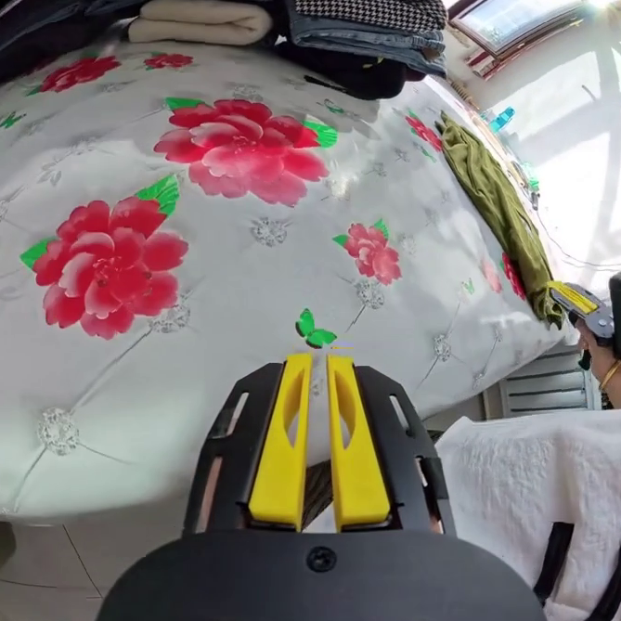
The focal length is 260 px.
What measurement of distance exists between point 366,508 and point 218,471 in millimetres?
43

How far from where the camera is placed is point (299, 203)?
0.24 m

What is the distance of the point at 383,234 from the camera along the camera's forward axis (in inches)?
11.04

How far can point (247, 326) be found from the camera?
174 millimetres

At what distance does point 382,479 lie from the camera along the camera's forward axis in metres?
0.06

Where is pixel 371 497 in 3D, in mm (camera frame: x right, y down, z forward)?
(16, 49, 56)

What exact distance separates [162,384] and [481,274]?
0.45m

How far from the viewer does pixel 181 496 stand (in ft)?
0.38

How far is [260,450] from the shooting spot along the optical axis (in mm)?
70

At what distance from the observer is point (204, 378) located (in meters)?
0.15

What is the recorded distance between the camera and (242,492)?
5.8cm

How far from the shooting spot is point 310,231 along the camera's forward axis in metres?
0.23

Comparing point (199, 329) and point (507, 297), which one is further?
point (507, 297)

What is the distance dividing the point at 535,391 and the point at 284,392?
164.2 centimetres

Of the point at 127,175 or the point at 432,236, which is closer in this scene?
the point at 127,175

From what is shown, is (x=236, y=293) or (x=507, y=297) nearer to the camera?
(x=236, y=293)

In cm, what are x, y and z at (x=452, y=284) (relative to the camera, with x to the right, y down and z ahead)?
(18.6, -4.0, 31.5)

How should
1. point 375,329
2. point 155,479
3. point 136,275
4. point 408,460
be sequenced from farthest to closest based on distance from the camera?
point 375,329
point 136,275
point 155,479
point 408,460

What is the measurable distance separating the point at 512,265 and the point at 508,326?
20.9 centimetres

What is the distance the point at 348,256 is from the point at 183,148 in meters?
0.19

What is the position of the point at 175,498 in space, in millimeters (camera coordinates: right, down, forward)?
(-82, 105, 115)

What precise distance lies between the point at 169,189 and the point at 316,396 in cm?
20.4

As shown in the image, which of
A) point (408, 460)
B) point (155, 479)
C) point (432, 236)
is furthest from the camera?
point (432, 236)
